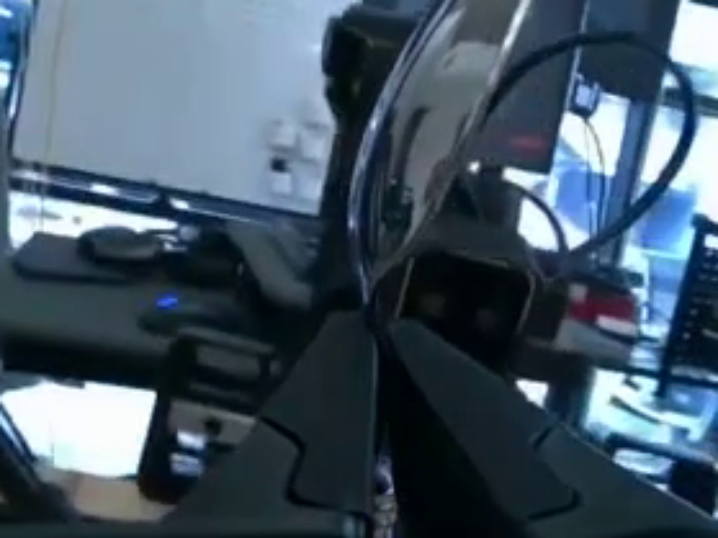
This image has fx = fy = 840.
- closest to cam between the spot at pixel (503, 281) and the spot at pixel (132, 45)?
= spot at pixel (503, 281)
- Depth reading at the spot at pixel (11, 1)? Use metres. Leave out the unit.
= 3.07
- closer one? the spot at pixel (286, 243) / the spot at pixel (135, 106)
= spot at pixel (286, 243)
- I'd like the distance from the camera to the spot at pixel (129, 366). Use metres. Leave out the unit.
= 0.89
